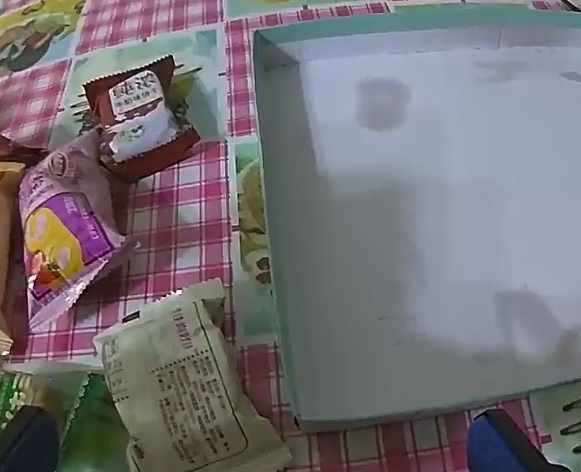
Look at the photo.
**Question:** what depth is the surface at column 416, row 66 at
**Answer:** 30 cm

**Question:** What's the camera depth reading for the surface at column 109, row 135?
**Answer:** 26 cm

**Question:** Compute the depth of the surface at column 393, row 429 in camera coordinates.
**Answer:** 19 cm

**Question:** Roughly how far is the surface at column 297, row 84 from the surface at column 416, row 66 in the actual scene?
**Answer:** 8 cm

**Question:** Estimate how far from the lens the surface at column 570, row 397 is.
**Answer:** 18 cm

